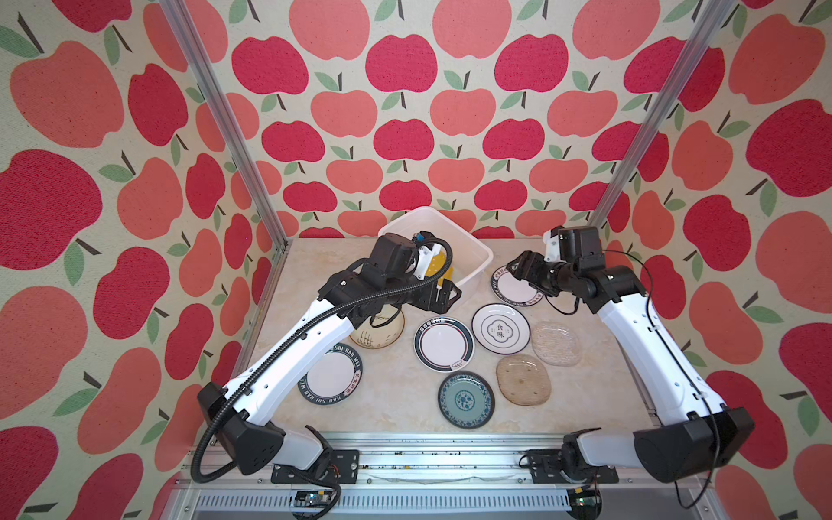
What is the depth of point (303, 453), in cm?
59.8
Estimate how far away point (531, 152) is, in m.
1.00
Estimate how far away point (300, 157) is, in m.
1.01
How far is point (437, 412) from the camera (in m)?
0.83
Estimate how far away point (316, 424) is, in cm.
82.0
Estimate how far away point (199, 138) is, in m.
0.81
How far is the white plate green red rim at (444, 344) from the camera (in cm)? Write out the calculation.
True size ≈ 18.4 cm
Opposite edges: (423, 365), (465, 323)
Size in pixels = √((465 − 423)² + (365 − 323)²) = 59 px
Focal length ≈ 320 px
Distance = focal length × true size / size in pixels = 320 × 18.4 / 59 = 99.8 cm
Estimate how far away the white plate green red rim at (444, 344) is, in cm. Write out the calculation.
True size ≈ 17.7 cm
Opposite edges: (423, 323), (465, 365)
Size in pixels = √((465 − 423)² + (365 − 323)²) = 59 px
Distance = focal length × true size / size in pixels = 320 × 17.7 / 59 = 96.0 cm
